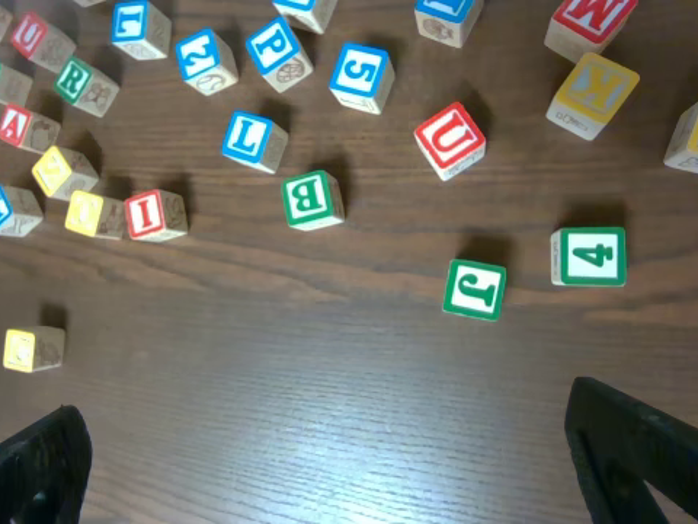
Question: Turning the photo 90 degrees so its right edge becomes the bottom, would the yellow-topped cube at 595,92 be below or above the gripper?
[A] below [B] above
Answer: [A] below

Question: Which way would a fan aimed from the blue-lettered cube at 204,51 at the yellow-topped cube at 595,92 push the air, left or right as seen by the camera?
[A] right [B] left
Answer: [A] right

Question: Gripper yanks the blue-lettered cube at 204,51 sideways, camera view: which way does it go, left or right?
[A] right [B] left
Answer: [A] right

